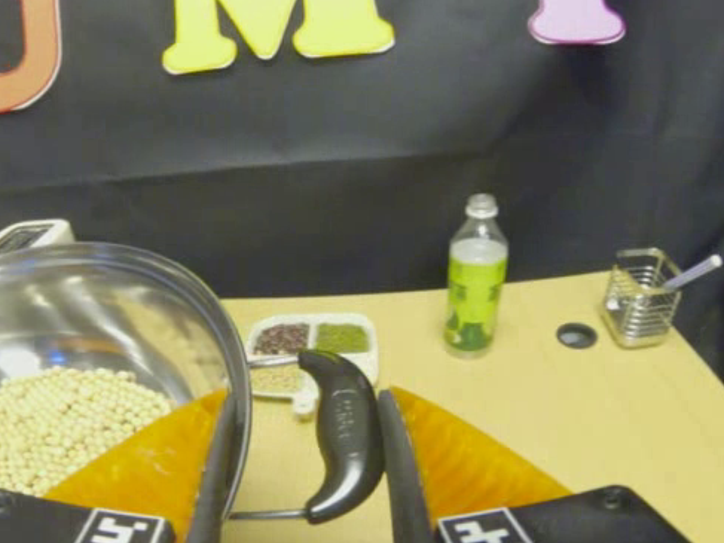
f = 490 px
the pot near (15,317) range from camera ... 227 millimetres
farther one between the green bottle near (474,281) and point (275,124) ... point (275,124)
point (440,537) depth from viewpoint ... 75 millimetres
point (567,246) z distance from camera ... 789 millimetres
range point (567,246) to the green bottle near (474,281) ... 386 millimetres
